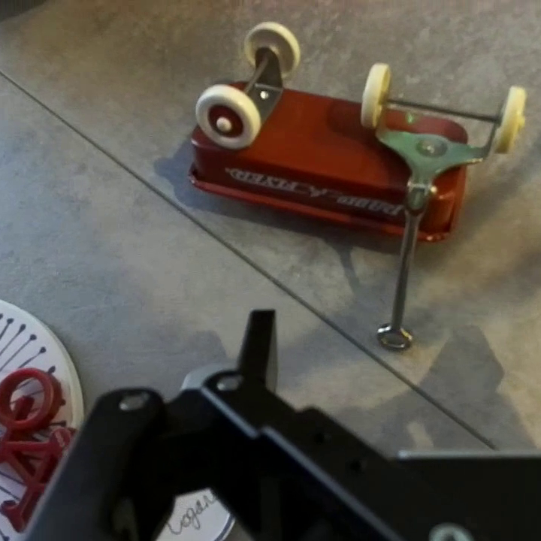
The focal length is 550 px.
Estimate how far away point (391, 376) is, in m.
0.19
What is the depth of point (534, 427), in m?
0.18
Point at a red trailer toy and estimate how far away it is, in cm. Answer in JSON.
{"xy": [336, 160], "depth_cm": 18.5}
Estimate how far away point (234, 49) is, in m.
0.24
